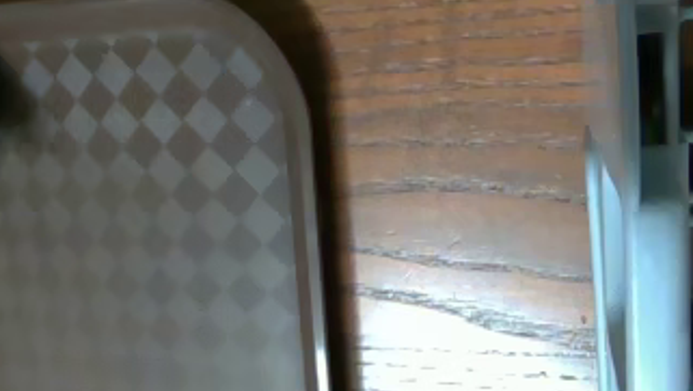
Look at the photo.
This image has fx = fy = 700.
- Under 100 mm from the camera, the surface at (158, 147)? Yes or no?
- No
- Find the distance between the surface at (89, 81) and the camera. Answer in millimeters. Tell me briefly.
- 250 mm, roughly.
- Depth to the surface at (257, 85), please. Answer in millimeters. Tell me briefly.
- Estimated at 229 mm.
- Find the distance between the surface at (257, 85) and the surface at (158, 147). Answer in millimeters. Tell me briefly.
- About 46 mm.
